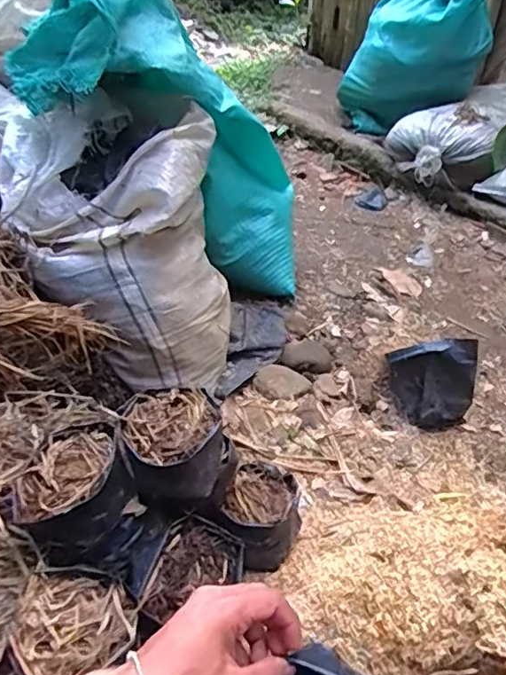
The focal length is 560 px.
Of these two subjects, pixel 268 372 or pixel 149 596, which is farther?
pixel 268 372

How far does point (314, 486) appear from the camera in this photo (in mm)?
877

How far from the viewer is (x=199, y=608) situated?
16.53 inches

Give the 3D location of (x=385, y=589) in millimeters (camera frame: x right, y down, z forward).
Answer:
(155, 293, 650)

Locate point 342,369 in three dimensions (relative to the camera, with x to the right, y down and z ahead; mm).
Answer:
(177, 62, 1089)

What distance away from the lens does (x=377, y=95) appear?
1.89 metres

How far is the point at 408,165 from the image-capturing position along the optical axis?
167.5cm

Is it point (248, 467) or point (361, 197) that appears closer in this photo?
point (248, 467)

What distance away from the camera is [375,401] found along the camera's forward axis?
102.4 cm

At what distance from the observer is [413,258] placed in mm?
1452

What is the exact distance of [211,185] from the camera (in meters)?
1.08

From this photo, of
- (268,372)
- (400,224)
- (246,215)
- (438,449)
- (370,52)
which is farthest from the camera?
(370,52)

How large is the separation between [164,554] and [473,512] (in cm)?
39.3

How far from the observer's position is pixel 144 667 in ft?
1.32

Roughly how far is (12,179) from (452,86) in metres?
1.47

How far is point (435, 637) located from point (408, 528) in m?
0.13

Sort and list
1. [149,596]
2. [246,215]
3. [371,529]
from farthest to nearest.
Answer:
[246,215] > [371,529] > [149,596]

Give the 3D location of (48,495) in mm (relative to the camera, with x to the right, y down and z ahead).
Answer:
(-219, 169, 619)

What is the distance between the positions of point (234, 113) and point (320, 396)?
0.54 m

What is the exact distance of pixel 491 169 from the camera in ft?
5.00

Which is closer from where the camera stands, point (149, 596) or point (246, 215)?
point (149, 596)

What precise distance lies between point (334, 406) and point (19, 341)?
20.93 inches

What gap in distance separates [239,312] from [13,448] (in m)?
0.55
